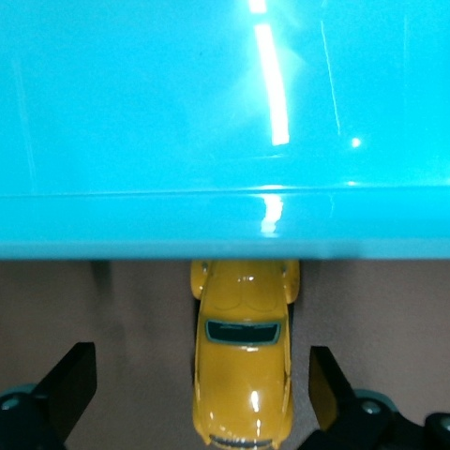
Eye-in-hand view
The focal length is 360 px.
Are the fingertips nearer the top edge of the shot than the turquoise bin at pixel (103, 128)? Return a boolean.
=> False.
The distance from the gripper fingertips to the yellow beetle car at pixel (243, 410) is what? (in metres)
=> From the fingertips, the distance to the yellow beetle car at pixel (243, 410) comes to 0.027 meters.
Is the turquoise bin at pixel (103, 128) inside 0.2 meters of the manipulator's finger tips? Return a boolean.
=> True
